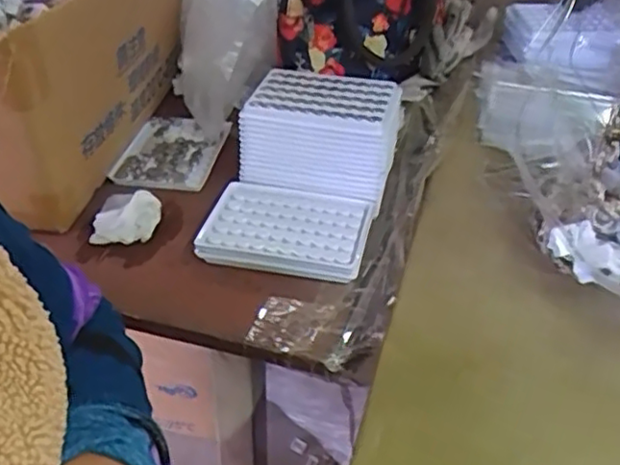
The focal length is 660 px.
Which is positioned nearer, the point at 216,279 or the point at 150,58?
the point at 216,279

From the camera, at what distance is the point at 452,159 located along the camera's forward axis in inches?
23.08

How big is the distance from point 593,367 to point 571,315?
0.157ft

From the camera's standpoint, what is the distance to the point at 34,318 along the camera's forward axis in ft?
0.856

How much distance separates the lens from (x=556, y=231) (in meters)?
0.424

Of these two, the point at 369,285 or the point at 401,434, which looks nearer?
the point at 401,434

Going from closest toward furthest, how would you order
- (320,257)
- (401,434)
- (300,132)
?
(401,434) < (320,257) < (300,132)

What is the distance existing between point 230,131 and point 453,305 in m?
0.343

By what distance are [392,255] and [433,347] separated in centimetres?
12.4

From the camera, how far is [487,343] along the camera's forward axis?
0.416 metres

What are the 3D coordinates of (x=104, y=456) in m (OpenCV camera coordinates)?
(-0.087, 0.095, 0.283)

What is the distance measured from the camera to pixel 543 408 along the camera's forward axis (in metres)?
0.376

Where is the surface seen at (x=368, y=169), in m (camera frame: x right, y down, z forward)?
(0.049, -0.053, 0.559)

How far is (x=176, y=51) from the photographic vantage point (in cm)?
74.0

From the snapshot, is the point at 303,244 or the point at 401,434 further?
the point at 303,244

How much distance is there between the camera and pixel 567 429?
0.364 metres

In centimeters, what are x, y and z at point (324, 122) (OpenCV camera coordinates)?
(1.2, -9.2, 55.6)

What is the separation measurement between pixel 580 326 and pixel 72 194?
406 mm

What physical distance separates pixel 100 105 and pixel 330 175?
0.212m

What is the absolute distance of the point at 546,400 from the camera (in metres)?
0.380

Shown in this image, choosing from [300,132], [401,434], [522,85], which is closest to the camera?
[401,434]

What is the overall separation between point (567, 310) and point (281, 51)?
36.6 cm

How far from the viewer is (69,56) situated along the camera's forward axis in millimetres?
512
